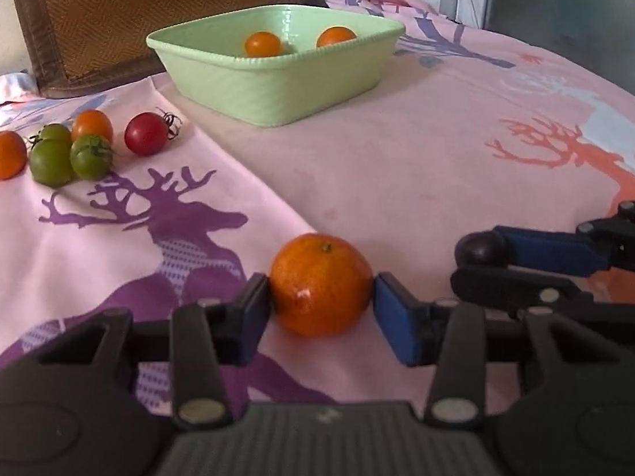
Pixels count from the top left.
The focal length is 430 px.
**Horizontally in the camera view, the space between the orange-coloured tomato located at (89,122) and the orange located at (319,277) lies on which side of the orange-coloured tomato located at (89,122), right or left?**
right

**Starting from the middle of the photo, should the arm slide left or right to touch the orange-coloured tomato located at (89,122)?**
left

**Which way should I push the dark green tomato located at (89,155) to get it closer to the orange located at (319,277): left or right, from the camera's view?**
right

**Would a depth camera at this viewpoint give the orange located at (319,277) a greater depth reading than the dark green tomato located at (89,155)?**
no

